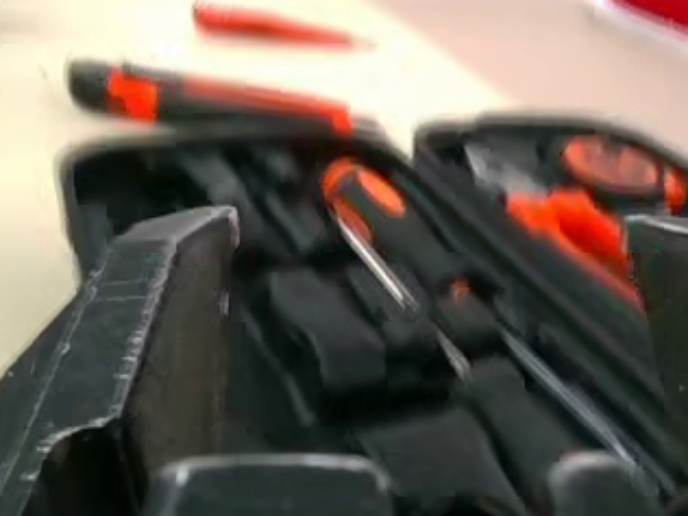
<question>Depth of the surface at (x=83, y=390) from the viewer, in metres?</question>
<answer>roughly 0.066 m</answer>
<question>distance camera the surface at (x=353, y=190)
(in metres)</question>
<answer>roughly 0.335 m</answer>
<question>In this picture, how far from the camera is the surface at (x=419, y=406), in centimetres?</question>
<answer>roughly 24.9 cm</answer>
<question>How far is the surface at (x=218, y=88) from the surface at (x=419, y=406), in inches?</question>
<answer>roughly 8.2 in</answer>
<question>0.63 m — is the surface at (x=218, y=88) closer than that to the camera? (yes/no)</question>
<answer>yes</answer>
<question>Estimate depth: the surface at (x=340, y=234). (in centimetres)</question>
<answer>roughly 31.5 cm</answer>
